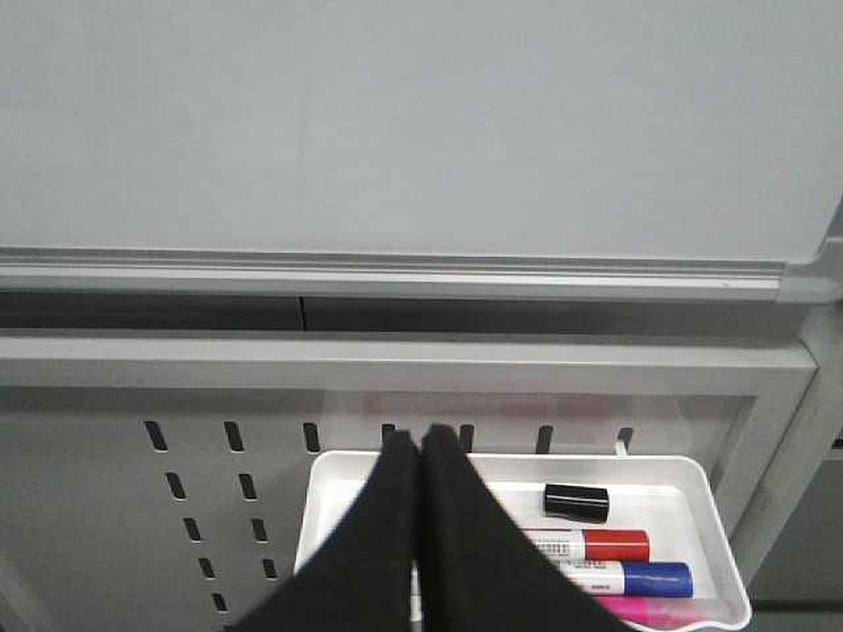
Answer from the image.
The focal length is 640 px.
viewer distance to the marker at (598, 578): 304 millimeters
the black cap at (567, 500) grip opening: 16 millimeters
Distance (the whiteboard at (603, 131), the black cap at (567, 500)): 197 millimeters
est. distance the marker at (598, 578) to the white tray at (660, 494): 65 millimeters
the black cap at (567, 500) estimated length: 32 millimeters
